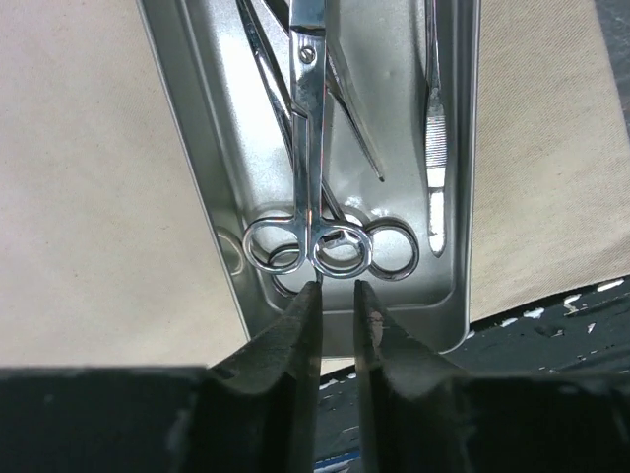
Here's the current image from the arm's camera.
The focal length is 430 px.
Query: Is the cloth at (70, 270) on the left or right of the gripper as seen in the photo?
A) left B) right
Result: A
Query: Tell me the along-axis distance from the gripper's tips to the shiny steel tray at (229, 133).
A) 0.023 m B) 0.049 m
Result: B
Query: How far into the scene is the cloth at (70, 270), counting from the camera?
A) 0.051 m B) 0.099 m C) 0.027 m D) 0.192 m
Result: D
